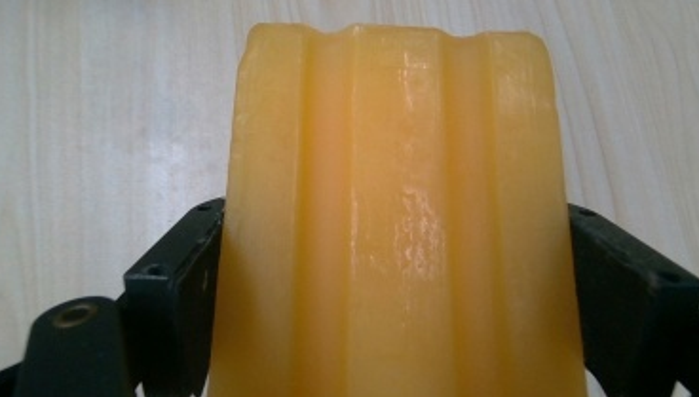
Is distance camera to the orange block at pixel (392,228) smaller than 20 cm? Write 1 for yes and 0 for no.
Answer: 1
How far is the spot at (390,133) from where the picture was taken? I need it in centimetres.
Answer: 8.2
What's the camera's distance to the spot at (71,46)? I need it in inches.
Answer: 8.5
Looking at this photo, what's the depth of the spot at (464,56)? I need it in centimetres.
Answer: 8.8
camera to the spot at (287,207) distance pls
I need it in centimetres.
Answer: 8.1
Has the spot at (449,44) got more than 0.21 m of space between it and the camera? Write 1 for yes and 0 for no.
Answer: 0
